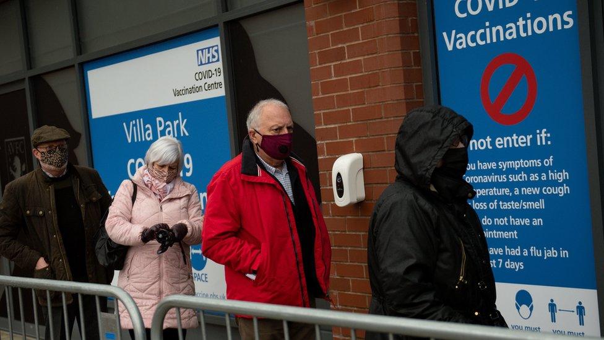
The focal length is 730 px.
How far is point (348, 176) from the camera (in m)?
4.48
